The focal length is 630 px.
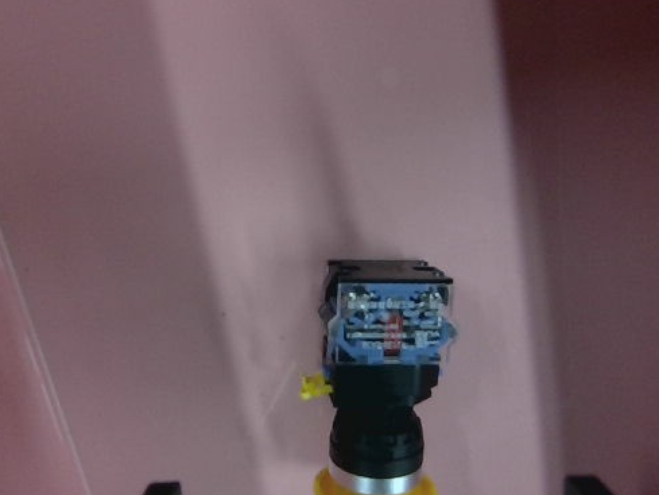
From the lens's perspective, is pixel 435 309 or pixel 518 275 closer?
pixel 435 309

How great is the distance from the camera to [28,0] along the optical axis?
16.9 centimetres

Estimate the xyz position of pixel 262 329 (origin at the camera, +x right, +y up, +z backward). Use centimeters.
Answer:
(-2.2, -2.6, -19.9)

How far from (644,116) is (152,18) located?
151mm

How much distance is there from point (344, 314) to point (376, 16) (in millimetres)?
86

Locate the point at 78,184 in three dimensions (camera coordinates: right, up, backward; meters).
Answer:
(-0.073, 0.018, -0.181)

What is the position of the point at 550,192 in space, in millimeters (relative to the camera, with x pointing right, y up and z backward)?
(70, 17, -200)

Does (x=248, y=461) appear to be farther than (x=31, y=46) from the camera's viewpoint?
Yes

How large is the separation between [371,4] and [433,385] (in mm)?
111

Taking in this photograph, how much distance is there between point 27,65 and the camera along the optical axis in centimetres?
17.3

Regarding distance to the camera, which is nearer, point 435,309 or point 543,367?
point 435,309

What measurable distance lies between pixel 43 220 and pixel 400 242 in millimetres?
107

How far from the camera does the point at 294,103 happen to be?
18.5 centimetres

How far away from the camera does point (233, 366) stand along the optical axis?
200 millimetres

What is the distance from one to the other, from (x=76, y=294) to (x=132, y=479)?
6.6 centimetres

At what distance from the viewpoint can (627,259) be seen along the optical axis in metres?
0.208

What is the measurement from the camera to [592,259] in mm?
207

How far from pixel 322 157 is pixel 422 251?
44 millimetres

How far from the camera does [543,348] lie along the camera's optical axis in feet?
0.696

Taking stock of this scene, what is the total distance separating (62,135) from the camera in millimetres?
178

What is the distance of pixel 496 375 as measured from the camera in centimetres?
21.3
